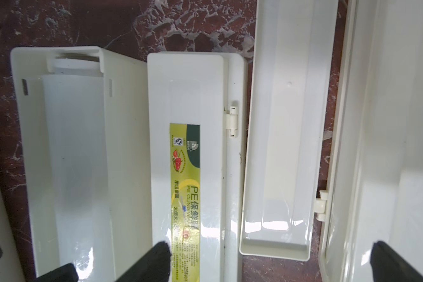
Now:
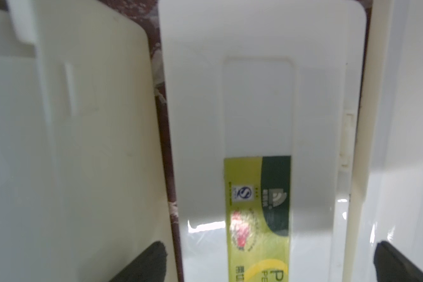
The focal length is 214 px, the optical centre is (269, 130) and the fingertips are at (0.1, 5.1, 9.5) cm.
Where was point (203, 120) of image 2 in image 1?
[161, 105]
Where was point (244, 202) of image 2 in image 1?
[178, 146]
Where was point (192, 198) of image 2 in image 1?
[154, 140]
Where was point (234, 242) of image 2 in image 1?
[174, 167]
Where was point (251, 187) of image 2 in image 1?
[182, 139]
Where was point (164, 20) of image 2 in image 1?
[148, 65]
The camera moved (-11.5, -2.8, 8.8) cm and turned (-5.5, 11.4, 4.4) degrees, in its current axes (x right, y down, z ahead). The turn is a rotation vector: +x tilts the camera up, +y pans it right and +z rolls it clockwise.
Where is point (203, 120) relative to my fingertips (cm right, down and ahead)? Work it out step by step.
Same point in image 1: (161, 105)
Lens distortion: small
Corrected for the turn = (161, 105) rotated by (5.5, -11.4, -4.4) degrees = (96, 90)
Shift in x = 96 - 203 = -107 px
Pixels from centre = 96 - 269 = -173 px
Depth = (focal length * move right - pixels from centre * move ahead) / shift = (214 * (-11.5) - (-173) * 8.8) / (-107) = (-2461 - (-1522.4)) / (-107) = -938.6 / (-107) = 8.8 cm
Right of the camera = (x - centre x) * depth / focal length = (203 - 269) * 8.8 / 214 = -2.7 cm
Down from the camera = (y - centre y) * depth / focal length = (120 - 130) * 8.8 / 214 = -0.4 cm
From the fingertips = (right, down, depth) - fingertips = (-2.7, -0.4, 8.8) - (0.1, 5.1, 9.5) = (-2.8, -5.5, -0.7) cm
Between the fingers? no
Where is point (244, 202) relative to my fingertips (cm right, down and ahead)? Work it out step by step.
Same point in image 1: (178, 146)
Lens distortion: small
Corrected for the turn = (178, 146) rotated by (5.5, -11.4, -4.4) degrees = (124, 135)
Shift in x = 124 - 244 = -120 px
Pixels from centre = 124 - 269 = -145 px
Depth = (focal length * move right - pixels from centre * move ahead) / shift = (214 * (-11.5) - (-145) * 8.8) / (-120) = (-2461 - (-1276)) / (-120) = -1185 / (-120) = 9.9 cm
Right of the camera: about -1.1 cm
Down from the camera: about 3.1 cm
From the fingertips = (right, down, depth) - fingertips = (-1.1, 3.1, 9.9) - (0.1, 5.1, 9.5) = (-1.2, -2.0, 0.4) cm
Between the fingers? maybe
